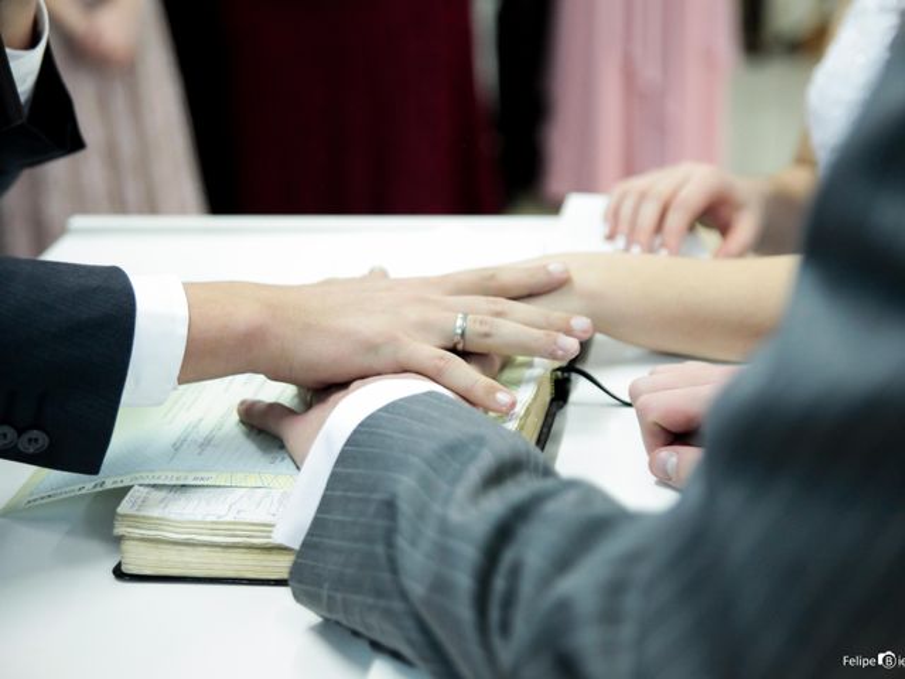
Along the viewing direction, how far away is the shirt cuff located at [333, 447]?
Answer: About 754 millimetres from the camera.
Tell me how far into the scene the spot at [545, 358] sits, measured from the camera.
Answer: Depth: 886 millimetres.
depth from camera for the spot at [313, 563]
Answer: 728 millimetres or so.
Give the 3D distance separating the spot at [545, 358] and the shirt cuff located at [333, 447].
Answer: Around 169 millimetres.
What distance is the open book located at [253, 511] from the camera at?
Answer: The depth is 779 millimetres.
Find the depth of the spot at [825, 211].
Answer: 568 millimetres from the camera.
